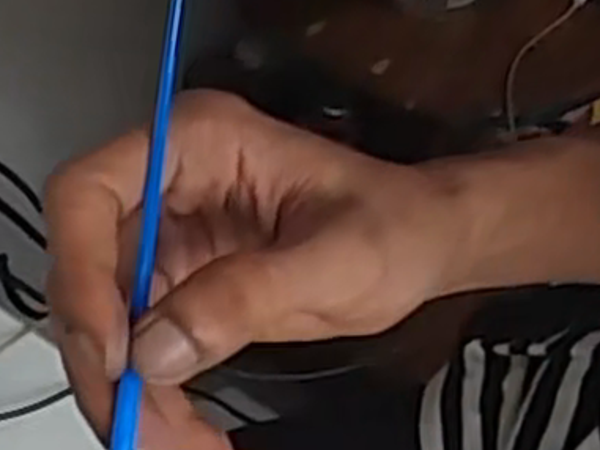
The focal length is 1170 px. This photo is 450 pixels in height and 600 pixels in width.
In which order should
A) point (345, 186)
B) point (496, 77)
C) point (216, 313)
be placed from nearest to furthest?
1. point (216, 313)
2. point (345, 186)
3. point (496, 77)

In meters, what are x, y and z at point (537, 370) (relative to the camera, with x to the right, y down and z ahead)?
(0.124, 0.076, 0.618)

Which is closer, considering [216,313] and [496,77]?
[216,313]

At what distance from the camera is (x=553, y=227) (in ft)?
1.279

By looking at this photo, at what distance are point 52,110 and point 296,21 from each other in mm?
255

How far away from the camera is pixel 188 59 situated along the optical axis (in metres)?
1.186

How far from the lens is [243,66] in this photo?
1.200 m

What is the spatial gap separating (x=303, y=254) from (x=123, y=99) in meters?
0.894

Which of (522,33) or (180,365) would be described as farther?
(522,33)

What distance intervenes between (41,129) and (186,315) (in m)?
0.903

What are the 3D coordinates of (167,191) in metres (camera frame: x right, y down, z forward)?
(-0.035, -0.009, 0.311)

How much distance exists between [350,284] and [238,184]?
0.138 feet

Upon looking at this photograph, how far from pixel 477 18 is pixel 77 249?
2.397ft

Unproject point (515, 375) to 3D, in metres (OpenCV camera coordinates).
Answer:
(0.115, 0.080, 0.631)

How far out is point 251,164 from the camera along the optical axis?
1.026ft

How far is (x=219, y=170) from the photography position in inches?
12.31

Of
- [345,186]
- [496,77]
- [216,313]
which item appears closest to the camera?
[216,313]

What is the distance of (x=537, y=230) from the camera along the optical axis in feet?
1.256

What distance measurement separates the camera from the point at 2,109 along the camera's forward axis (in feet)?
3.675

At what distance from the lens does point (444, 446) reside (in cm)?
61.9

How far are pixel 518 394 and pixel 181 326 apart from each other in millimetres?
379

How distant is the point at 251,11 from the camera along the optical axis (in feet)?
3.732

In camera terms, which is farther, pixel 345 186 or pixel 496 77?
pixel 496 77
